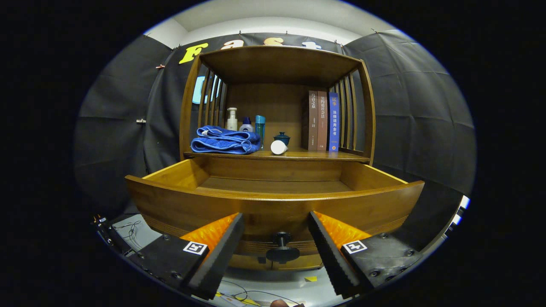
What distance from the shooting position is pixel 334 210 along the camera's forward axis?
0.460ft

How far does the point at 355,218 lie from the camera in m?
0.145

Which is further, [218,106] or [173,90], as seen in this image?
[173,90]

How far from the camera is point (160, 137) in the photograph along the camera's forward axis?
2.854ft

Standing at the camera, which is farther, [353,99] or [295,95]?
[295,95]

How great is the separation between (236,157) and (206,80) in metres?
0.355

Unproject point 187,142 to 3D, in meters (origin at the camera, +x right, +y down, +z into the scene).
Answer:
(-0.252, -0.055, 0.332)

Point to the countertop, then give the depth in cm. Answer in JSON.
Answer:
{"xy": [298, 155], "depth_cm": 36.3}

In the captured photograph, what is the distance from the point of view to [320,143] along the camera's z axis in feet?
1.683

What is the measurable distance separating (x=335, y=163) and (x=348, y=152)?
0.082 metres

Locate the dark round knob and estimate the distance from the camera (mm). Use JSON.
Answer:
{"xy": [281, 250], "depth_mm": 98}

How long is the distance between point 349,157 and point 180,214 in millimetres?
398

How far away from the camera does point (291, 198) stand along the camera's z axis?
0.136m

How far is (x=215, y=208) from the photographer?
13.4cm

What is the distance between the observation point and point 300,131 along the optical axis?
26.10 inches

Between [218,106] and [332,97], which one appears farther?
[218,106]

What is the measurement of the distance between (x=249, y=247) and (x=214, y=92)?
0.598 m

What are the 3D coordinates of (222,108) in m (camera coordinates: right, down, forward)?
(-0.260, -0.277, 0.595)

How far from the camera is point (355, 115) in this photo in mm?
411
